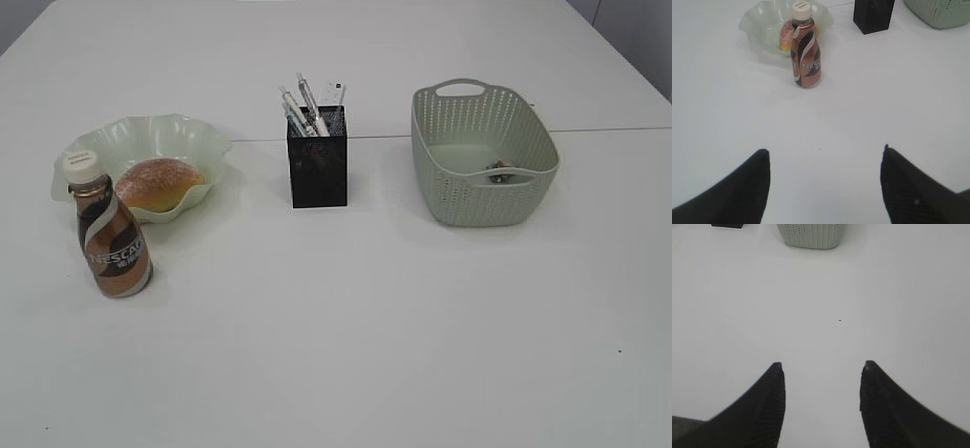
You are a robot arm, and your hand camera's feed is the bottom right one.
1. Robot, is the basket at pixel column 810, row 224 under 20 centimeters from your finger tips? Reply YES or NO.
NO
